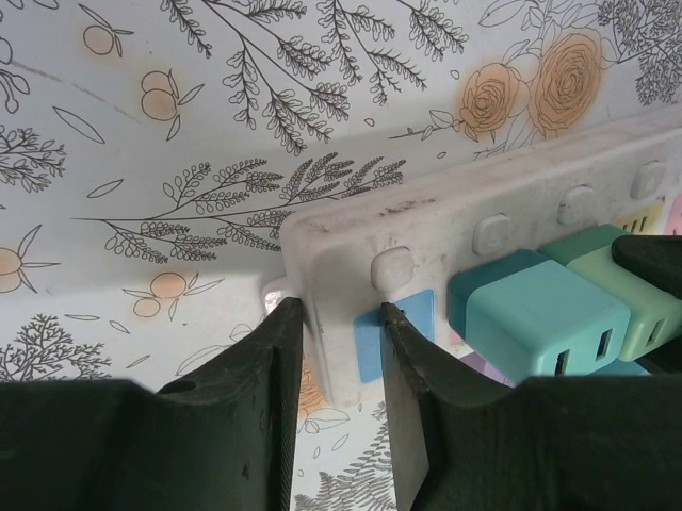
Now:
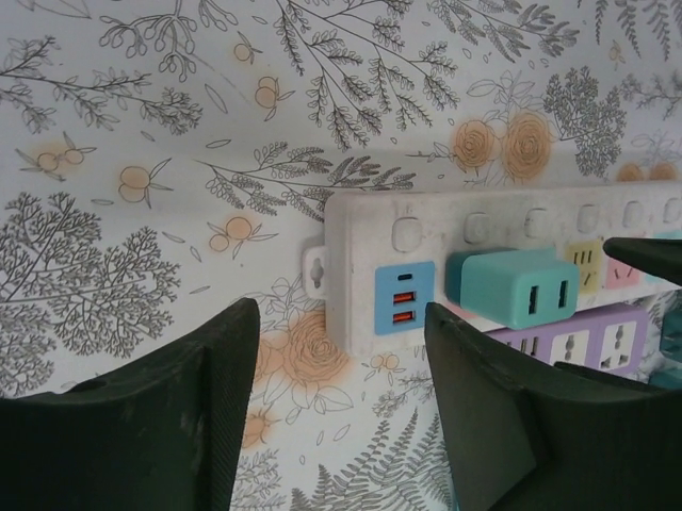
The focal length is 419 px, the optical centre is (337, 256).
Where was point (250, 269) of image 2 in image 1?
[197, 326]
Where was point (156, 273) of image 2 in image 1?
[74, 359]
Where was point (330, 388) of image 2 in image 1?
[321, 409]
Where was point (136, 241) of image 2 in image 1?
[33, 332]
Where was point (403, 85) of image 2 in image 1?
[377, 34]
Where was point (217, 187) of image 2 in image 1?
[123, 245]
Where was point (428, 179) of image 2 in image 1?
[424, 163]
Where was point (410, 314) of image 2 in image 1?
hidden
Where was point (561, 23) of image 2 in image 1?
out of view
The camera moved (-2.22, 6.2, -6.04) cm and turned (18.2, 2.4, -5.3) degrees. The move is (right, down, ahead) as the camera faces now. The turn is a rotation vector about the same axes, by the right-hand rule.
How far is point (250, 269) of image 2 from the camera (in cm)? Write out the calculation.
Same point in image 1: (197, 326)
Lens distortion: small
Corrected for the turn = (197, 326) rotated by (-18.2, -2.4, 5.3) degrees = (147, 461)
Disparity in y = 461 − 269 = 192 px
Pixels from centre = 461 − 256 = 205 px
Depth = (focal length × move down − pixels from centre × move ahead) / disparity = (419 × 6.2 − 205 × (-6.04)) / 192 = (2597.8 − (-1238.2)) / 192 = 3836 / 192 = 20.0 cm
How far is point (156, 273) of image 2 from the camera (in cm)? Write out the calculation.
Same point in image 1: (74, 359)
Lens distortion: small
Corrected for the turn = (74, 359) rotated by (-18.2, -2.4, 5.3) degrees = (-6, 492)
Disparity in y = 492 − 273 = 219 px
Pixels from centre = 492 − 256 = 236 px
Depth = (focal length × move down − pixels from centre × move ahead) / disparity = (419 × 6.2 − 236 × (-6.04)) / 219 = (2597.8 − (-1425.44)) / 219 = 4023.24 / 219 = 18.4 cm
